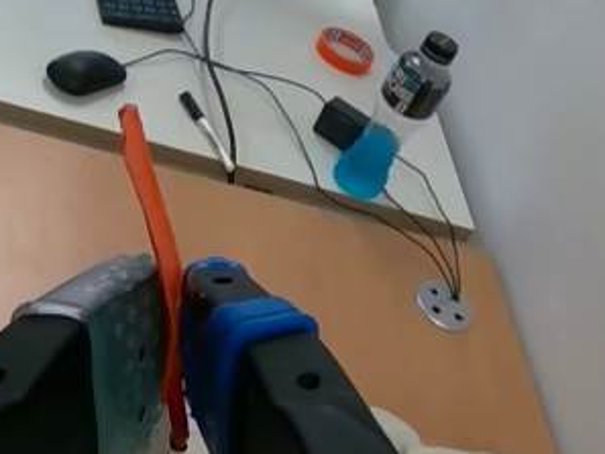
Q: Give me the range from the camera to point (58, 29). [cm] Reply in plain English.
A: It's roughly 100 cm from the lens.
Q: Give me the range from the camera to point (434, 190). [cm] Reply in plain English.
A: It's roughly 109 cm from the lens.
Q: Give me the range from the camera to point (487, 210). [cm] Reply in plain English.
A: It's roughly 110 cm from the lens.
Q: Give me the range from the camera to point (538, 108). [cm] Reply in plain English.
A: It's roughly 104 cm from the lens.
